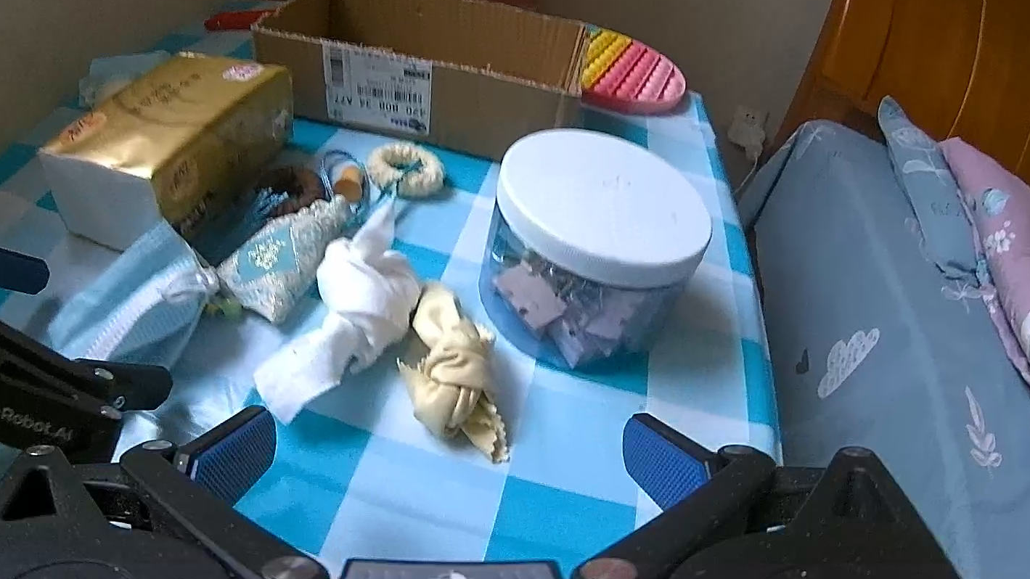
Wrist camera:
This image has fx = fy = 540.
<question>Does the cream scrunchie located at 387,163 measure less than 12 cm from side to side?
A: Yes
B: No</question>
<answer>A</answer>
<question>Given the brown scrunchie located at 297,183 and the gold tissue pack, return the one farther from the camera.
A: the brown scrunchie
B: the gold tissue pack</question>
<answer>A</answer>
